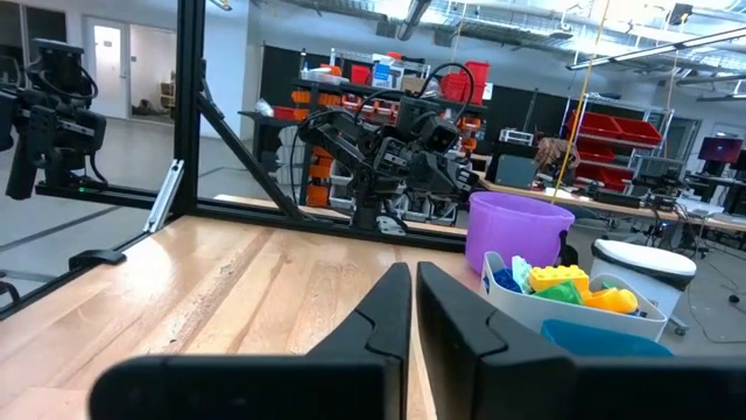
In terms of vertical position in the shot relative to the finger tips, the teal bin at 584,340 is further down.
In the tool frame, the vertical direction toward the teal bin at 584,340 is down.
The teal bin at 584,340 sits 39.1 centimetres from the gripper's fingertips.
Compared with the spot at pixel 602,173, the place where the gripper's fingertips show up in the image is lower.
